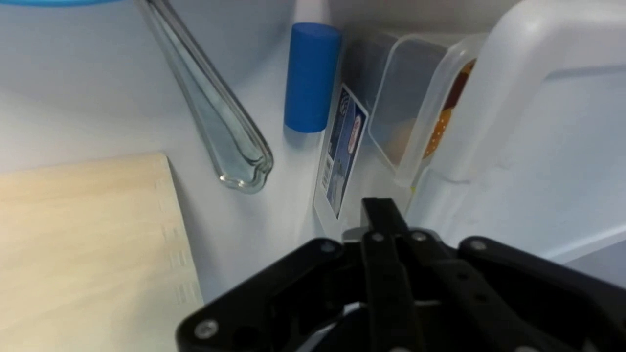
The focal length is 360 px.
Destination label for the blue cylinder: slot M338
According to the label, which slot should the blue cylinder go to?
The blue cylinder should go to slot M338.
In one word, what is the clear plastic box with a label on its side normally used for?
Storage
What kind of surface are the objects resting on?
They are resting on a plain, pale surface.
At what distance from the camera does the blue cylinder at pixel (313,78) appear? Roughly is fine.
22 cm
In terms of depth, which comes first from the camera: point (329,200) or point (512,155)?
Point (512,155)
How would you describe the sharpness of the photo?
Slightly soft and low resolution
